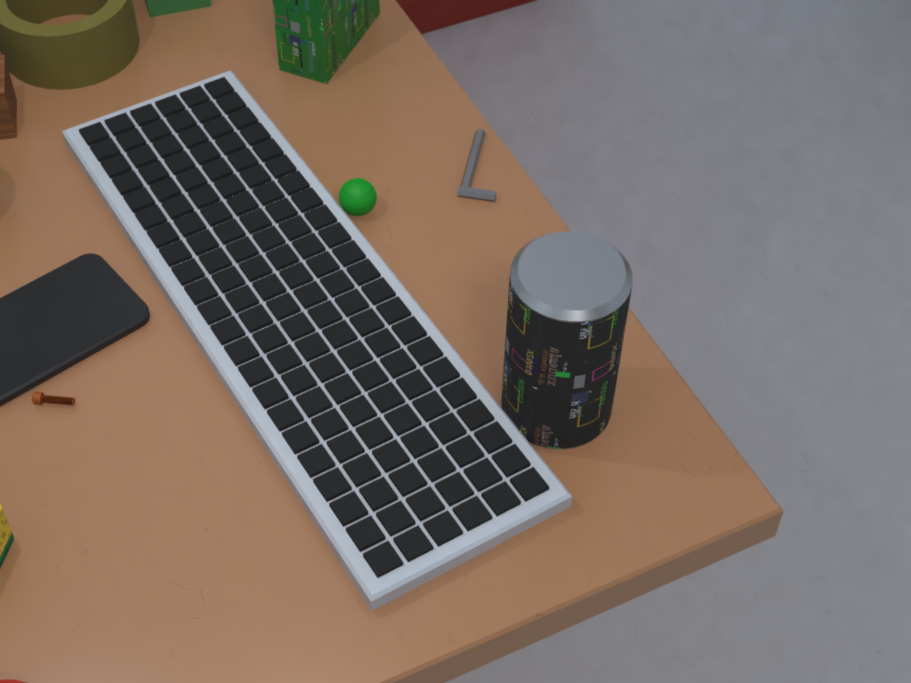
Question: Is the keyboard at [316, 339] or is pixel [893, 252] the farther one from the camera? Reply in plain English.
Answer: Seen from the camera, of the keyboard at [316, 339] and pixel [893, 252] the further one is pixel [893, 252].

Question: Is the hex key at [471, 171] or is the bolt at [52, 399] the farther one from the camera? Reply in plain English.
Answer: Seen from the camera, of the hex key at [471, 171] and the bolt at [52, 399] the further one is the hex key.

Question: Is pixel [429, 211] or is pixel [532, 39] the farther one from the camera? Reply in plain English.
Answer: Seen from the camera, of pixel [429, 211] and pixel [532, 39] the further one is pixel [532, 39].

